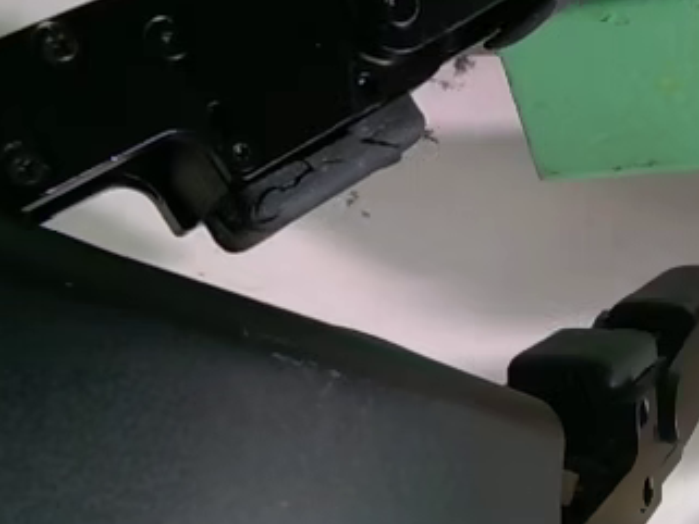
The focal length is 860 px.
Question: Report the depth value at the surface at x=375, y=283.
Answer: 31.9 cm

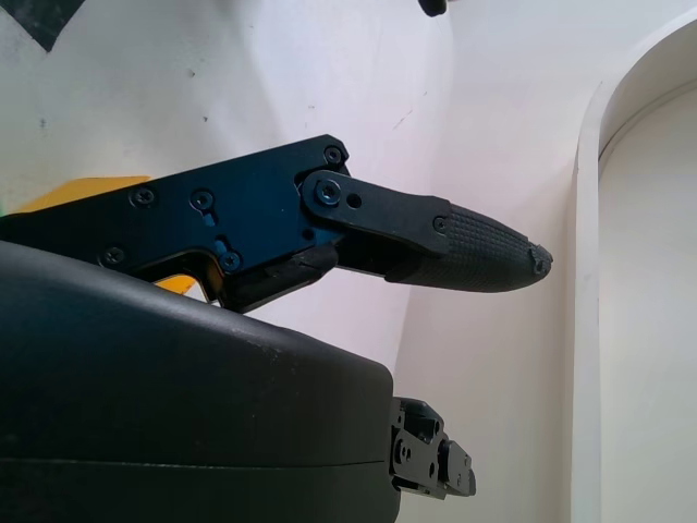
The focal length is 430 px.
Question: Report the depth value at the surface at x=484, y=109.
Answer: 83.5 cm

